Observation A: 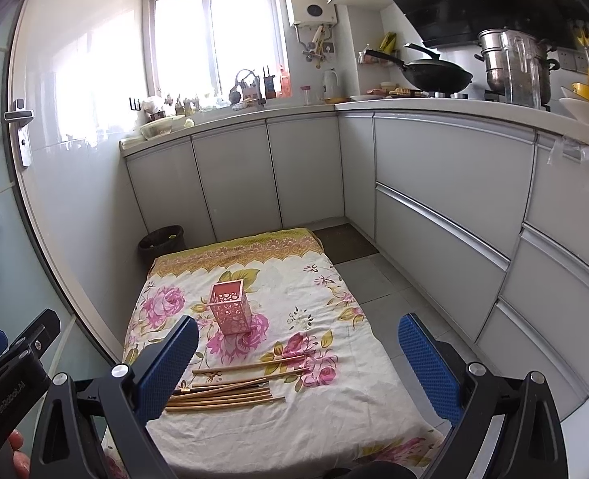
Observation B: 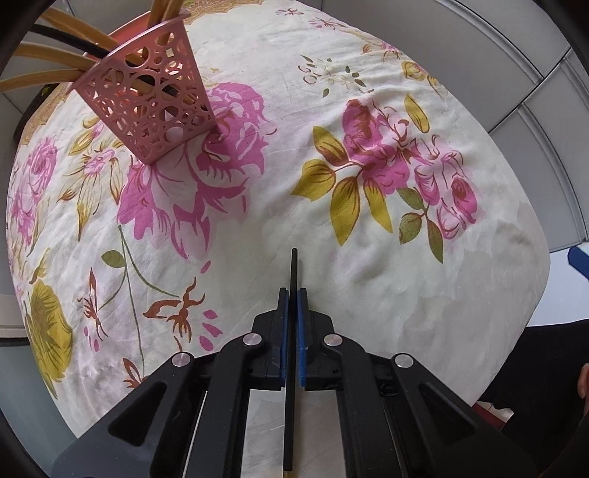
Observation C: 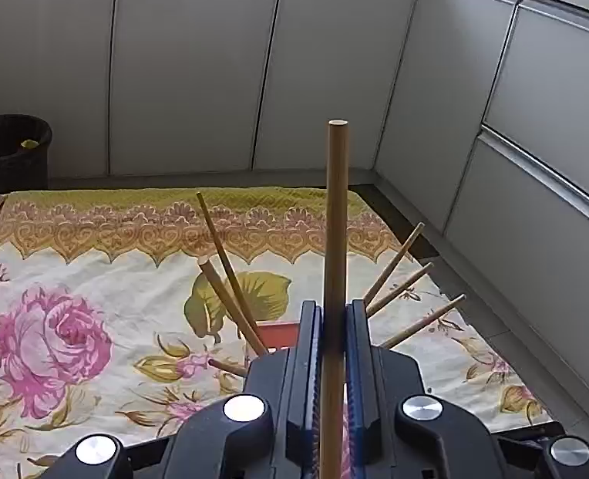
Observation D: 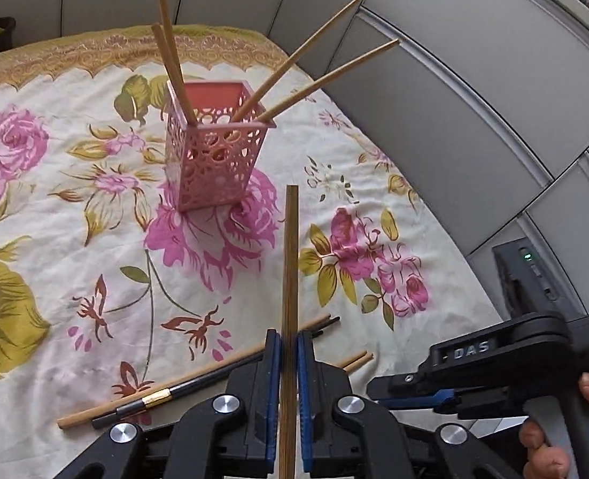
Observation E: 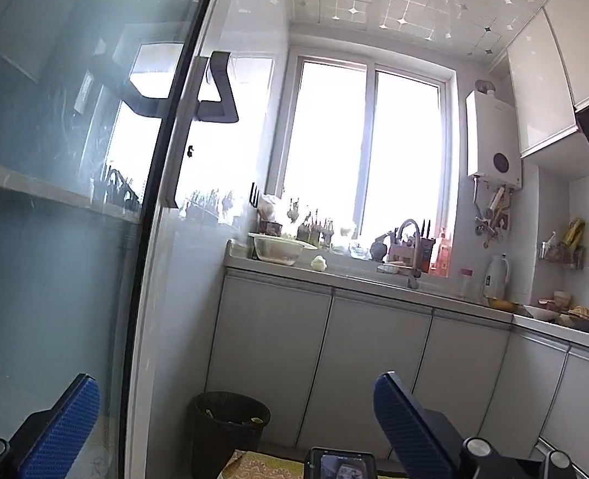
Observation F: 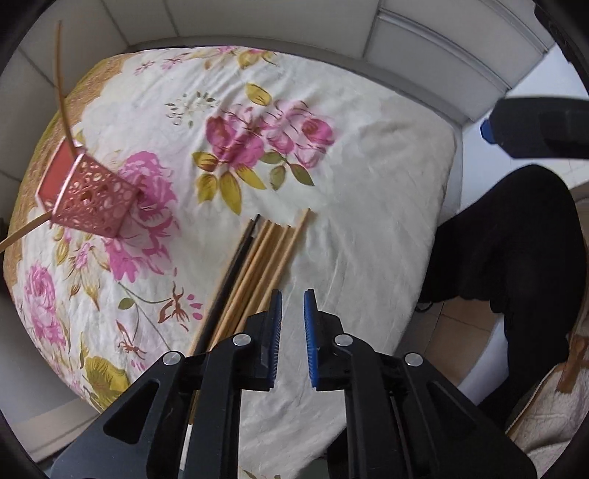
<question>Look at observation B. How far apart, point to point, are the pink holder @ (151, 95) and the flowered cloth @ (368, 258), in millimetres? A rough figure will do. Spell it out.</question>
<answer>one hundred seventy-one millimetres</answer>
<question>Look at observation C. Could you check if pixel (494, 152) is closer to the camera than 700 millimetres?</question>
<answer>no</answer>
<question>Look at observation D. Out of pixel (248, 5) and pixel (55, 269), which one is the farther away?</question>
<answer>pixel (248, 5)</answer>
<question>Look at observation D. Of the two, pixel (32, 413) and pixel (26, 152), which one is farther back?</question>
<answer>pixel (26, 152)</answer>
